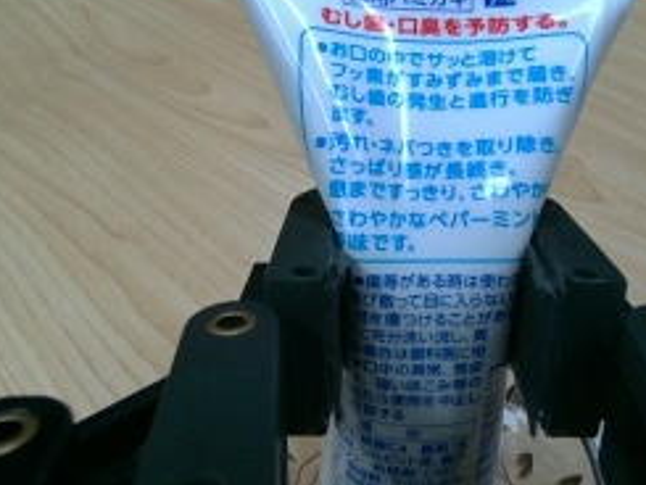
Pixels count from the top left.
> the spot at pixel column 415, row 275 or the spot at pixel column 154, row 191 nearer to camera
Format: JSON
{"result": "spot at pixel column 415, row 275"}
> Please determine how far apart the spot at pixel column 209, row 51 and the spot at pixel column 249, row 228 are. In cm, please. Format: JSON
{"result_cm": 14.1}
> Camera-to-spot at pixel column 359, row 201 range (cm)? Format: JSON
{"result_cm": 8.5}
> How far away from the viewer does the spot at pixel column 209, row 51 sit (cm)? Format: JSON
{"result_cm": 35.6}
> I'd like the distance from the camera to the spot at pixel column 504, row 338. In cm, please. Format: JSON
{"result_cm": 8.7}
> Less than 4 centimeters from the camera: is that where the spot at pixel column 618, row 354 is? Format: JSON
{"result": false}
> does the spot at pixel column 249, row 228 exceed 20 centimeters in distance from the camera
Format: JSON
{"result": true}
